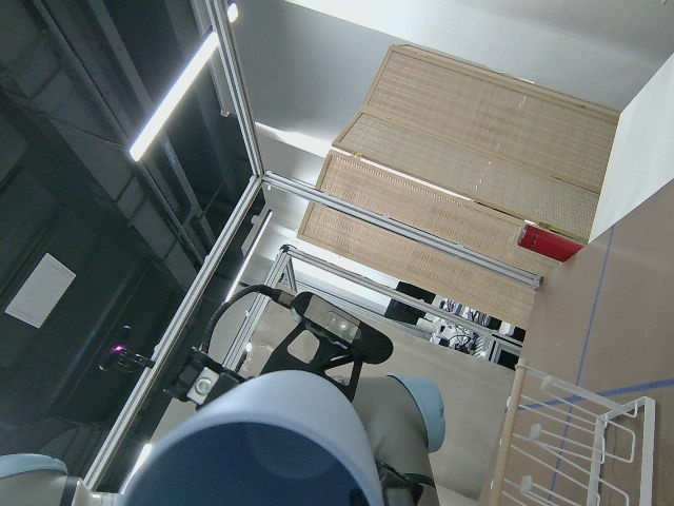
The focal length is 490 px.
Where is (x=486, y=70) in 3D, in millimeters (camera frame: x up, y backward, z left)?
(884, -2371, -726)

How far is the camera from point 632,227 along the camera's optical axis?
0.972 m

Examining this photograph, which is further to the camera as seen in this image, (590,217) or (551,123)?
(551,123)

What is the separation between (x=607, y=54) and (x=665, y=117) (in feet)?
6.015

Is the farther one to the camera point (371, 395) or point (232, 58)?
point (232, 58)

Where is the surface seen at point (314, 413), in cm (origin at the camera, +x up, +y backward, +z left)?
(-4.9, -14.7, 0.7)

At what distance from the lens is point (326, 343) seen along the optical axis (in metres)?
0.393

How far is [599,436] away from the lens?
0.787 metres

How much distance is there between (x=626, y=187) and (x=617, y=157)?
20.5 cm

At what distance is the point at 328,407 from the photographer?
15.6 cm

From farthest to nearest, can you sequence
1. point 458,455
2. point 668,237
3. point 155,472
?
point 458,455
point 668,237
point 155,472

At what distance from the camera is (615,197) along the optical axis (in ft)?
4.601

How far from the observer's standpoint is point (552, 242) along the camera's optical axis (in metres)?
1.290

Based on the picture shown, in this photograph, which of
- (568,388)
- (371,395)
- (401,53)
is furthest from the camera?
(401,53)

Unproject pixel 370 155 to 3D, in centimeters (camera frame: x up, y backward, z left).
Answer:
(41.2, -209.1, -14.2)

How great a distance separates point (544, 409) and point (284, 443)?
39.15 inches

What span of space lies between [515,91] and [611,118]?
0.454 metres

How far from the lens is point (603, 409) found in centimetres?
81.6

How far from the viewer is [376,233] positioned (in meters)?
1.993

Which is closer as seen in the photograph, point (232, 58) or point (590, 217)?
point (232, 58)

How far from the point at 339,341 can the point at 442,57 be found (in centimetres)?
233.2

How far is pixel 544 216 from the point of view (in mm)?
1970

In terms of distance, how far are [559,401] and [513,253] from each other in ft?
3.107
